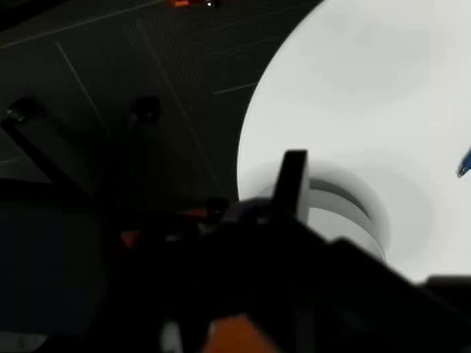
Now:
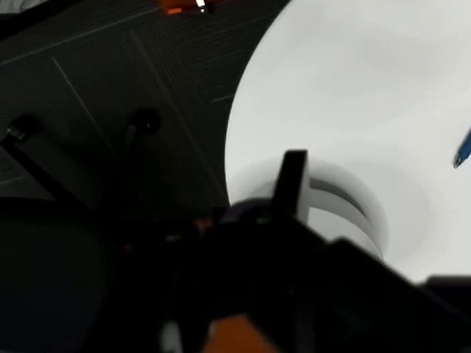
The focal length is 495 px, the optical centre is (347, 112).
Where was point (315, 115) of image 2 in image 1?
[328, 118]
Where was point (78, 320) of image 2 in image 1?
[74, 304]
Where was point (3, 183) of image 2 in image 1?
[0, 164]
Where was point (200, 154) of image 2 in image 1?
[198, 145]
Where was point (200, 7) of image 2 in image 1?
[207, 0]
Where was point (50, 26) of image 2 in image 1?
[56, 12]
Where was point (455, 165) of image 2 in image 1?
[459, 174]
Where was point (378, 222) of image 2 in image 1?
[381, 223]
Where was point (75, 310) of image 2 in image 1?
[71, 294]
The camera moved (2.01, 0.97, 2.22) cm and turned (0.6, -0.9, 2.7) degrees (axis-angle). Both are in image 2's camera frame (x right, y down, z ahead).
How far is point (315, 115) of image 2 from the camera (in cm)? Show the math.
In image 1: (328, 118)
Lens distortion: small
Without the rotation = (328, 118) rotated by (-0.6, 0.9, -2.7) degrees = (336, 124)
Disparity in x = 336 − 315 = 21 px
Pixels from centre = 336 − 347 = -11 px
Depth = (focal length × move right − pixels from centre × move ahead) ÷ disparity = (495 × 2.01 − (-11) × 2.22) ÷ 21 = (994.95 − (-24.42)) ÷ 21 = 1019.37 ÷ 21 = 48.5 cm
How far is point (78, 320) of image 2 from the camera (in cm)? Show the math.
In image 1: (74, 304)
Lens distortion: small
Without the rotation = (74, 304) rotated by (-0.6, 0.9, -2.7) degrees = (92, 321)
Disparity in x = 92 − 78 = 14 px
Pixels from centre = 92 − 347 = -255 px
Depth = (focal length × move right − pixels from centre × move ahead) ÷ disparity = (495 × 2.01 − (-255) × 2.22) ÷ 14 = (994.95 − (-566.1)) ÷ 14 = 1561.05 ÷ 14 = 111.5 cm
